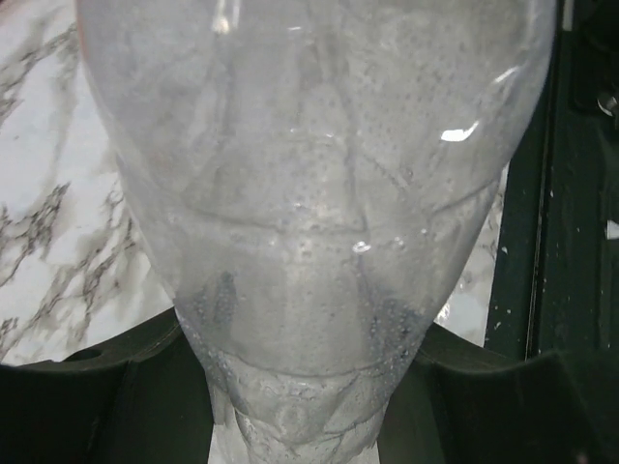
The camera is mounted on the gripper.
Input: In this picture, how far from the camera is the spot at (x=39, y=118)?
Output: 37.0 cm
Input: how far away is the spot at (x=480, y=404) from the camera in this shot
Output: 5.0 cm
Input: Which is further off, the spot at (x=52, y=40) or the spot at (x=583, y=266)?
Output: the spot at (x=52, y=40)
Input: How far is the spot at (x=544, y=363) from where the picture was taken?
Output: 3.8 cm
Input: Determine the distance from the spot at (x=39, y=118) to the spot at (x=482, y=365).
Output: 44.9 cm
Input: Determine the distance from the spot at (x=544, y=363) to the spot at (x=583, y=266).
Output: 33.0 cm
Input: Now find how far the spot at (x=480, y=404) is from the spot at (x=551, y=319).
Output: 29.2 cm
